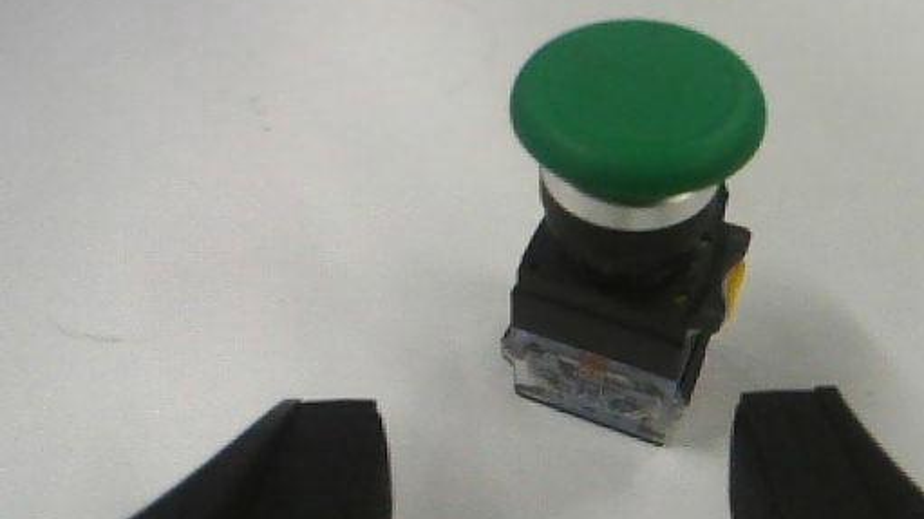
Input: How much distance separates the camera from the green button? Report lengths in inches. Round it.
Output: 5in
